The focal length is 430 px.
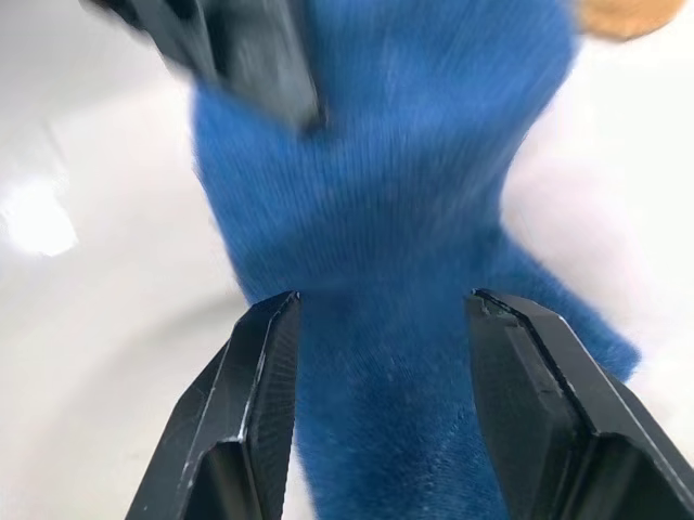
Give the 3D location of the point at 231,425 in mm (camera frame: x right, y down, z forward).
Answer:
(-16, 23, 60)

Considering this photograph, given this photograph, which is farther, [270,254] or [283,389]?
[270,254]

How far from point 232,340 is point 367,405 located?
1.95 inches

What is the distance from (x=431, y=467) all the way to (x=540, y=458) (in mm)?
49

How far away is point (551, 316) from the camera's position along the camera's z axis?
0.076 m

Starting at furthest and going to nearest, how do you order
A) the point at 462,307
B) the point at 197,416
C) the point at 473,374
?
the point at 462,307, the point at 473,374, the point at 197,416

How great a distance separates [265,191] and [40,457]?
0.329 feet

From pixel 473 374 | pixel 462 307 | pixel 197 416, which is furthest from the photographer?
pixel 462 307

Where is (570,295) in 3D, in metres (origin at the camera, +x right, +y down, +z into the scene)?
(0.069, 0.011, 0.129)

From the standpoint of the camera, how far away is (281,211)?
0.091 m

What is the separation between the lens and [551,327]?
0.242 ft

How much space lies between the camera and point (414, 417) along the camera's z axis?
11.0cm

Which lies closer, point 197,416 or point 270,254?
point 197,416

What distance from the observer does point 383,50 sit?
8.0 centimetres

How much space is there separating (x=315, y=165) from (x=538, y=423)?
0.059 meters

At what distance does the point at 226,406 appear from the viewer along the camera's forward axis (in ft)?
0.207

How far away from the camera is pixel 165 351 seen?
12.7 centimetres

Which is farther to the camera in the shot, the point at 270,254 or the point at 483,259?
the point at 483,259

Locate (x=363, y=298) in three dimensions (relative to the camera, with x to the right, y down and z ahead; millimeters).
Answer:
(6, 10, 112)

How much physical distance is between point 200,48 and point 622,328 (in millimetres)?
132

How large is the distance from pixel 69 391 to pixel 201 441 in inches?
3.55

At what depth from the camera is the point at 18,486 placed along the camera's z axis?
114 millimetres

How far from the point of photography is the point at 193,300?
0.130 meters
